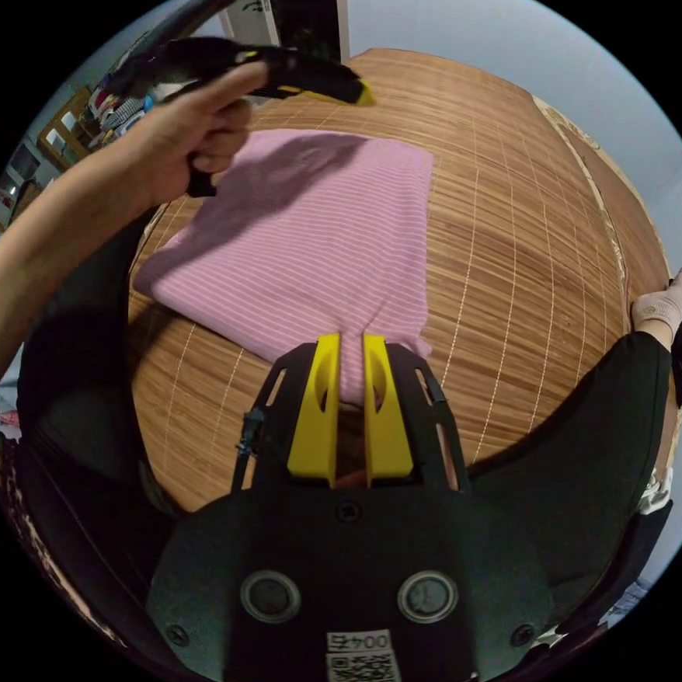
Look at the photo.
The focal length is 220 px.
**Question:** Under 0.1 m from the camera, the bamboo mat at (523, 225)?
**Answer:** no

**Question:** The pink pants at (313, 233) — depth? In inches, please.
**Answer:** Somewhere near 8.9 in.

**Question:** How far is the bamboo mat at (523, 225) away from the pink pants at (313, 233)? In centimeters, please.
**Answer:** Approximately 32.5 cm.

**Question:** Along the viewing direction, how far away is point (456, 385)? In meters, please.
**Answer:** 0.218 m.

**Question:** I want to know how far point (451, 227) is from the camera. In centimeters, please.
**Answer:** Point (451, 227) sits about 24.9 cm away.

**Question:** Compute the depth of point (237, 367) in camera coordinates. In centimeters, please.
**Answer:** The camera is 23.9 cm from point (237, 367).

